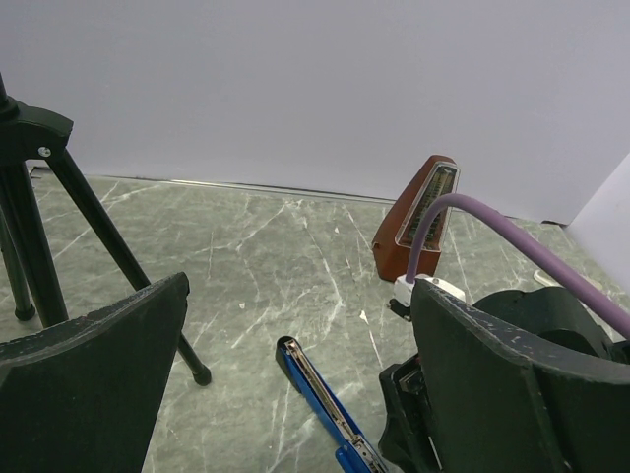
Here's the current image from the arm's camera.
[INFO] the tripod along-axis offset from the fingertips: 9.2 centimeters.
[INFO] the tripod side relative to gripper (left/right): Left.
[INFO] lens-to-blue stapler distance: 38.9 centimeters.
[INFO] the blue stapler L-R distance from jaws: Right 4.9 centimeters.
